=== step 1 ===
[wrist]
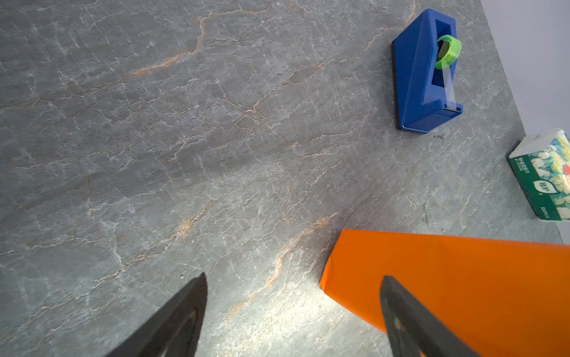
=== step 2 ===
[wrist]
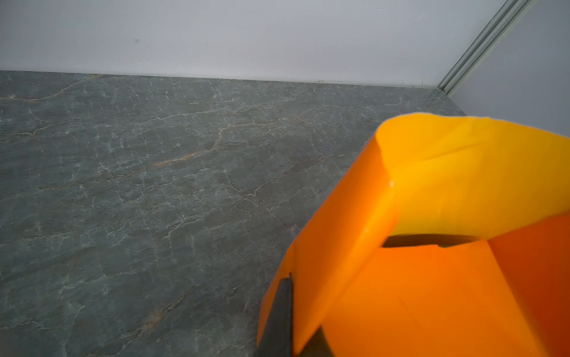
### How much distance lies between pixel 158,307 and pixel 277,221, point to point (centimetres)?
Around 14.2cm.

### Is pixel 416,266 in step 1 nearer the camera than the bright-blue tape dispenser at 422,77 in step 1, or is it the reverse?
Pixel 416,266 in step 1 is nearer.

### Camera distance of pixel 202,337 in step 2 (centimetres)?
Estimated at 18.2cm.

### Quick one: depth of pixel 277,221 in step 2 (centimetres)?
I'd estimate 25.7cm.

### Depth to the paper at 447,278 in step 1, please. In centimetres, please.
Maybe 13.7cm.

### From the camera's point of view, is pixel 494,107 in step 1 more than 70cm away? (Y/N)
N

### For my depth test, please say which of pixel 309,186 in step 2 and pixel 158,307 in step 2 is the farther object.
That's pixel 309,186 in step 2.

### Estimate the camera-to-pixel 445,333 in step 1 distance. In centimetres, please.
I'd estimate 6.8cm.

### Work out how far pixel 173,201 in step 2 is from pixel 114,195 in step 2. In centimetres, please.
Just about 6.5cm.

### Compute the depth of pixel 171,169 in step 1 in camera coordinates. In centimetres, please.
Close to 22.0cm.

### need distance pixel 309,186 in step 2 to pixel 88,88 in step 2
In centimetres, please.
Somewhere around 37.5cm.

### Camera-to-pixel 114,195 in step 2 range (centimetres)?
Close to 23.5cm.

